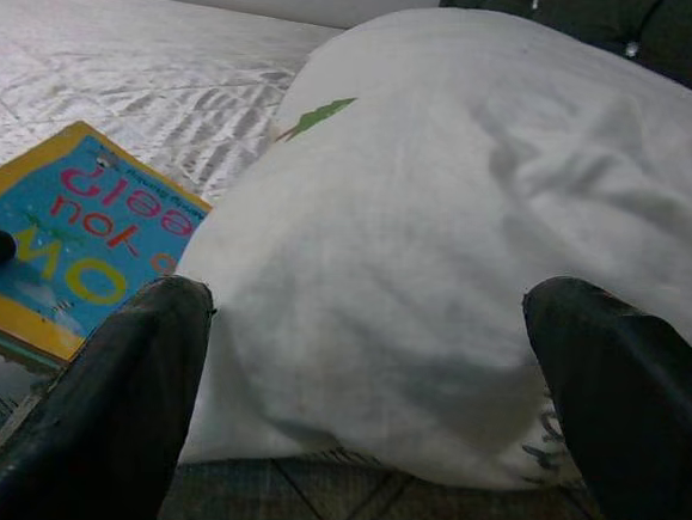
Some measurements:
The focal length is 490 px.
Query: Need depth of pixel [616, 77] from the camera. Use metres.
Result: I'd estimate 0.265 metres.
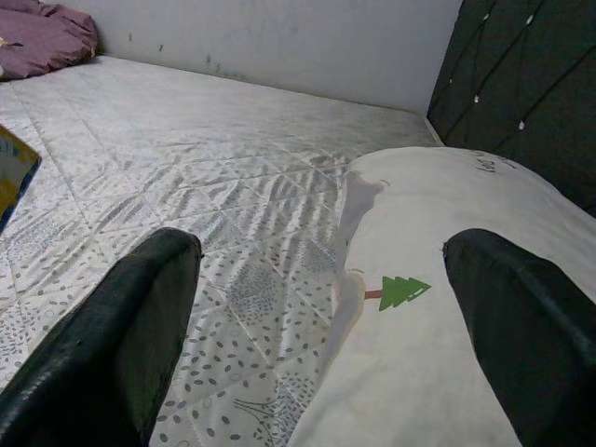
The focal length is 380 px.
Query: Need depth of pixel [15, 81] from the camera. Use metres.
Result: I'd estimate 1.044 metres.
